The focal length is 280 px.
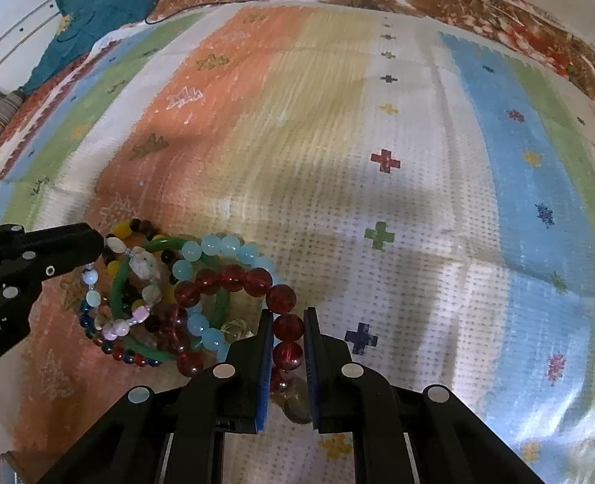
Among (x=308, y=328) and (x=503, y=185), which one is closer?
(x=308, y=328)

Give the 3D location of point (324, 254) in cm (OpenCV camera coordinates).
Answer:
(1.5, 0.7, 15.0)

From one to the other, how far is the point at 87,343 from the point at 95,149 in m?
0.19

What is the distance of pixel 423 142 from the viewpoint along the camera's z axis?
7.13 inches

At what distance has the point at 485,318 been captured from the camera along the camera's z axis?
0.410 ft

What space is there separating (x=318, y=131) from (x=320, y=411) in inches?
7.02

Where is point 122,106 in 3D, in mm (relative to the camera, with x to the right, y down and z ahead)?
(-196, -155, 240)

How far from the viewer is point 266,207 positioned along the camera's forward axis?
165mm

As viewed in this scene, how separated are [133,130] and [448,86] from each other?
0.31m

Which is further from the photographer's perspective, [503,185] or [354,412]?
[503,185]

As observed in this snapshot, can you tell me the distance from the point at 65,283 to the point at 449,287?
0.854 feet

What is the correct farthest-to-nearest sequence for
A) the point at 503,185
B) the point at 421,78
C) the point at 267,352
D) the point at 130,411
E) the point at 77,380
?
the point at 421,78
the point at 503,185
the point at 77,380
the point at 267,352
the point at 130,411

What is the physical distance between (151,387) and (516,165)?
30.9 centimetres

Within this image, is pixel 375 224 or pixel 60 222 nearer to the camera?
pixel 375 224

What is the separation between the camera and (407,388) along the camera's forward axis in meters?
0.12

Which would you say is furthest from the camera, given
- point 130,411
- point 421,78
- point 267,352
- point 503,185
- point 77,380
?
point 421,78

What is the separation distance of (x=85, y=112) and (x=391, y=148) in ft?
1.21

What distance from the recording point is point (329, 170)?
6.84 inches

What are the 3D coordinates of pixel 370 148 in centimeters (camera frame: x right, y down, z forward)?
(5.0, -6.5, 18.0)

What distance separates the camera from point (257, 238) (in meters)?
0.16

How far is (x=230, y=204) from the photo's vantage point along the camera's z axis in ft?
0.56

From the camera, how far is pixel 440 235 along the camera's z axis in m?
0.15

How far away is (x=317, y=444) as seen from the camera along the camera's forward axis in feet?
0.35
